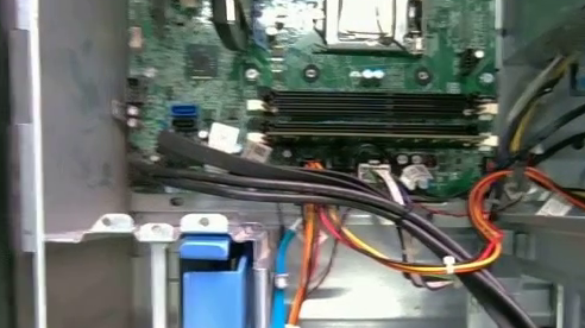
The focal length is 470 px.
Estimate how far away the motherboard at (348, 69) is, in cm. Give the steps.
Actual span ≈ 24.4 cm
Endpoints: (130, 68), (495, 71)
Span in the image = √((495 - 130)² + (71 - 68)²) = 365 px
Depth = focal length · actual span / span in the image = 470 · 24.4 / 365 = 31.4 cm
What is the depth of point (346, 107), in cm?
30.6
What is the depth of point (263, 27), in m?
0.31
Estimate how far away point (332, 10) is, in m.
0.30
